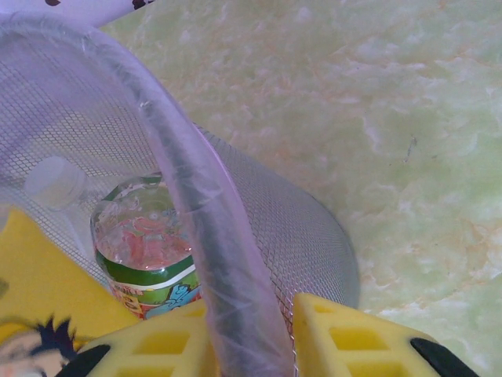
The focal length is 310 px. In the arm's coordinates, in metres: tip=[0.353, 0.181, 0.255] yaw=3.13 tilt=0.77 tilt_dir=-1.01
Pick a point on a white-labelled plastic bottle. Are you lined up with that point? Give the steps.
White-labelled plastic bottle: pixel (56, 184)
Going straight down, the gripper lands at: (372, 263)
Error right in the picture ≈ -0.151 m
Error up in the picture ≈ 0.060 m
Picture right, in the arm's axes = (cos(yaw), sin(yaw)) = (cos(3.13), sin(3.13)) = (-1.000, 0.012)
Picture up, in the arm's axes = (-sin(yaw), cos(yaw)) = (-0.012, -1.000)
Move = error right × picture right + error up × picture up = -0.151 × (-1.000, 0.012) + 0.060 × (-0.012, -1.000) = (0.150, -0.062) m
New position = tip + move = (0.353, 0.181) + (0.150, -0.062) = (0.503, 0.119) m
Distance to move = √(0.150² + (-0.062)²) = 0.162 m
Lined up (within 0.02 m)? 0.162 ≥ 0.02, so no
